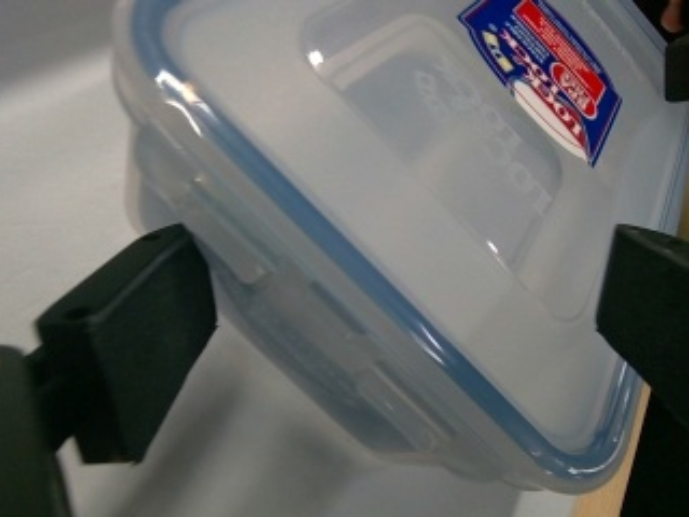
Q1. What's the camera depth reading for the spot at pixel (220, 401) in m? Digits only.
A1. 0.131

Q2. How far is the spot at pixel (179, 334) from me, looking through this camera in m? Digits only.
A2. 0.089

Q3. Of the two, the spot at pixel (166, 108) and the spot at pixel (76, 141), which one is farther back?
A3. spot at pixel (76, 141)

